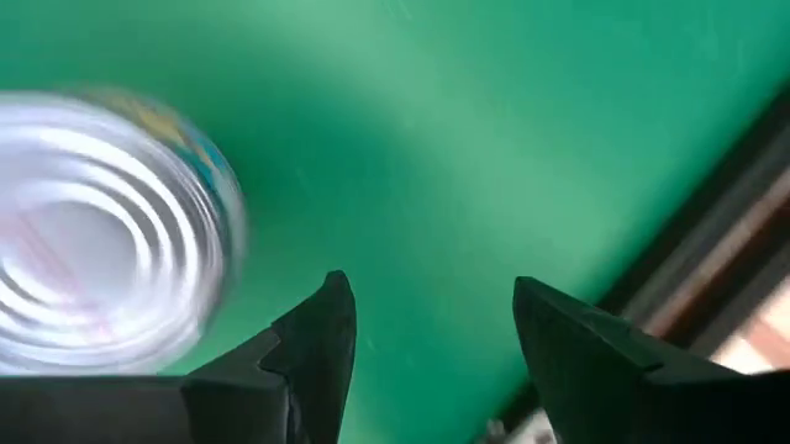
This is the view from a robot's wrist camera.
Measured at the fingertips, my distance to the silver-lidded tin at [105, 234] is 8.6 centimeters.
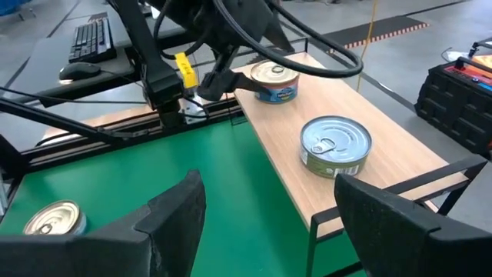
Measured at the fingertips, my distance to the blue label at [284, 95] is 33.5 centimeters.
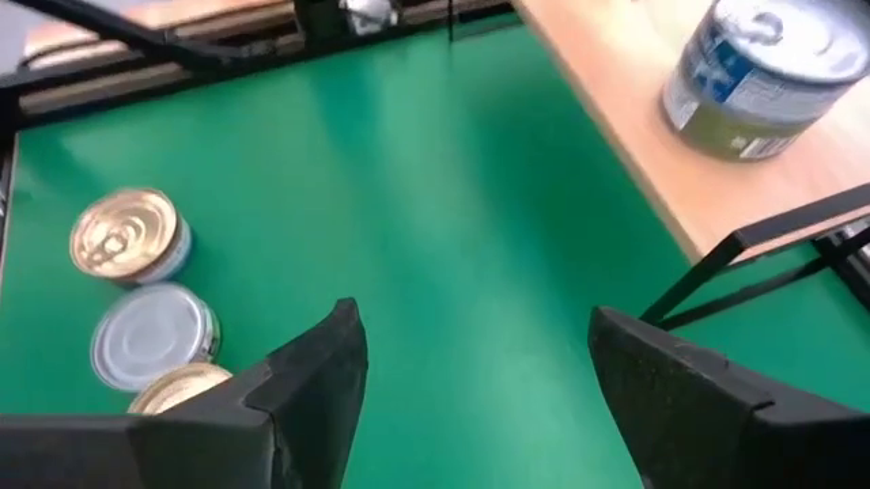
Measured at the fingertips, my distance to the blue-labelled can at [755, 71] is 21.2 centimeters.
